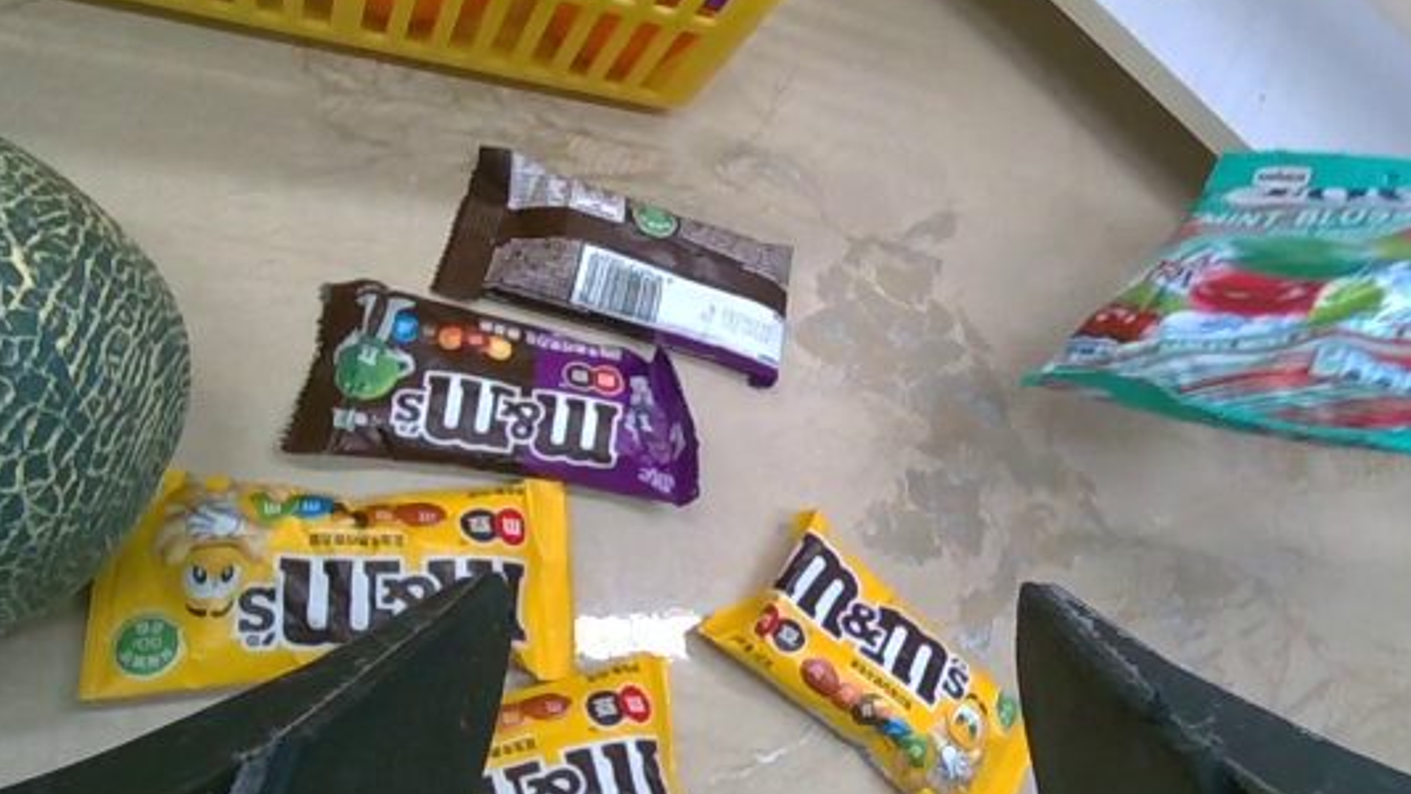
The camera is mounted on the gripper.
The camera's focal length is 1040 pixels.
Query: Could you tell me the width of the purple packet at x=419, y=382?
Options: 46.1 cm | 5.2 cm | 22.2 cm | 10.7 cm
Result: 5.2 cm
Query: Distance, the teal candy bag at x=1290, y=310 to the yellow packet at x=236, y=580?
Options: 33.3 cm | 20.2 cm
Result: 33.3 cm
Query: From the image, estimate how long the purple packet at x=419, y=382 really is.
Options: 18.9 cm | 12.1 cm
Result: 12.1 cm
